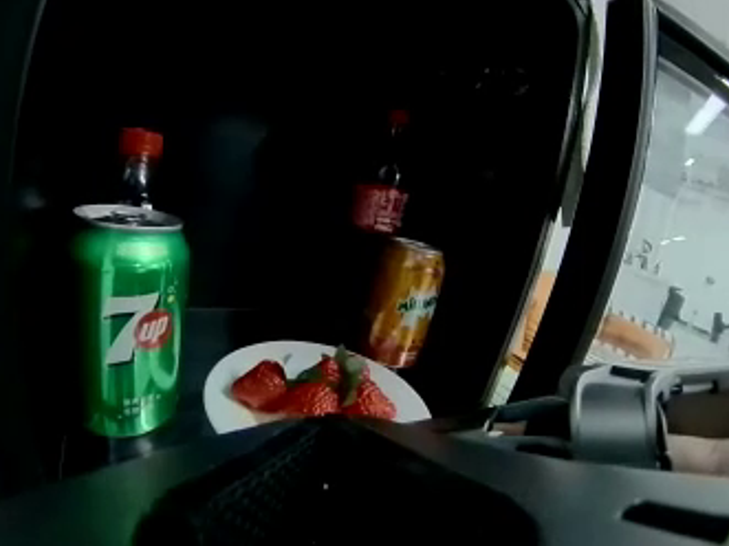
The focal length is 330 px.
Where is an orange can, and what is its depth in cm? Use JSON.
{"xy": [412, 267], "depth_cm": 27.0}
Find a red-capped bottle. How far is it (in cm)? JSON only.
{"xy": [377, 201], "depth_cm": 31.3}
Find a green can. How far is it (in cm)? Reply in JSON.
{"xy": [128, 252], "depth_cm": 12.8}
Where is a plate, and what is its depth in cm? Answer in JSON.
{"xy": [225, 417], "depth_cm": 17.2}
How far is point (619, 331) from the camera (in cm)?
127.3
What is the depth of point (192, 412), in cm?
18.7
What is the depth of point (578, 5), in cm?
20.3
